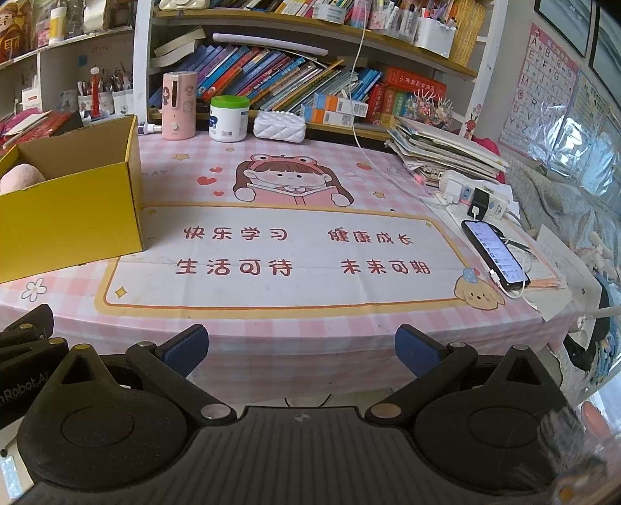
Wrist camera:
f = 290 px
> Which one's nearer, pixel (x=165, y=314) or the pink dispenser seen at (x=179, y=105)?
Pixel (x=165, y=314) is closest.
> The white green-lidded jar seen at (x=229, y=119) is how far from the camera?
Estimated at 57.9 cm.
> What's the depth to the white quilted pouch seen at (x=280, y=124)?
The depth is 62.8 cm.
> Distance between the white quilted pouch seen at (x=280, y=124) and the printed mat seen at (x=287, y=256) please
About 41.4 cm, straight-line.
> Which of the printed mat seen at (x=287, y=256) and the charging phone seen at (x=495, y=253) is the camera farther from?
The charging phone is the more distant one.
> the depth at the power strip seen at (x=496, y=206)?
I'd say 52.9 cm.
